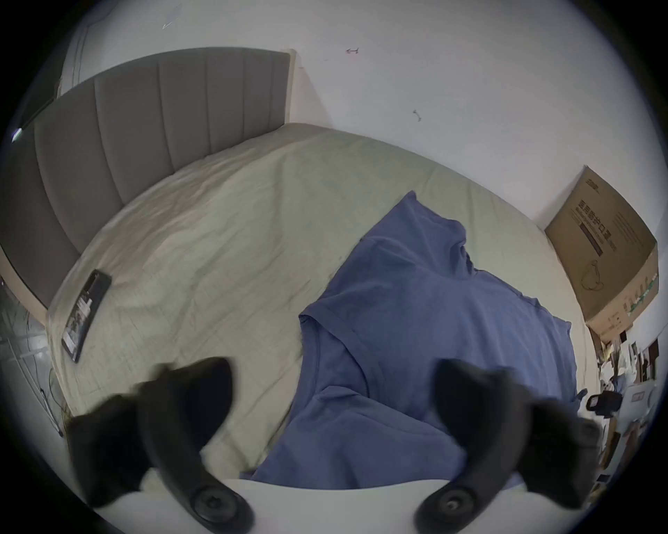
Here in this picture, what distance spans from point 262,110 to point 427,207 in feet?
2.297

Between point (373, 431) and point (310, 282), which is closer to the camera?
point (373, 431)

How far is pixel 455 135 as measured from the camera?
0.616m

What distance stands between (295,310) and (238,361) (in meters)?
0.083

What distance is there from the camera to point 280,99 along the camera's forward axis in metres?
0.631

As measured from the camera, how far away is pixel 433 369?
0.605 ft

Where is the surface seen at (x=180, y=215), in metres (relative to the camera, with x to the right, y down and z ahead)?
(-0.276, -0.095, 0.278)

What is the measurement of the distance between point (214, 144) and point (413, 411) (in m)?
0.762

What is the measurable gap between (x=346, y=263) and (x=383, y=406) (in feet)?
0.577

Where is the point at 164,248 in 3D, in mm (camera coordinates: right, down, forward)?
(-261, -30, 231)

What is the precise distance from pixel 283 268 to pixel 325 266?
5.4 centimetres

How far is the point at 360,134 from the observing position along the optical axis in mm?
773

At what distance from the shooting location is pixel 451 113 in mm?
556

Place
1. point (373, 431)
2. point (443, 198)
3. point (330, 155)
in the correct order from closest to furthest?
point (373, 431), point (443, 198), point (330, 155)

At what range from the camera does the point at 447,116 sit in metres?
0.573

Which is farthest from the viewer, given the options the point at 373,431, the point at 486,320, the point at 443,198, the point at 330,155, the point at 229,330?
the point at 330,155

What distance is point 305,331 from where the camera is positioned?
0.649ft

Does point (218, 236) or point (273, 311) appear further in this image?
point (218, 236)

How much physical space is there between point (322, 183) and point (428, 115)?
656 mm

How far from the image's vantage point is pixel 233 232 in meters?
0.270

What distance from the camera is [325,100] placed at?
69.0cm

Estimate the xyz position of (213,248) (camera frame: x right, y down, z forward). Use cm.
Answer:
(-17.1, -2.7, 24.6)

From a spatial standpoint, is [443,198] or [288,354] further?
[443,198]
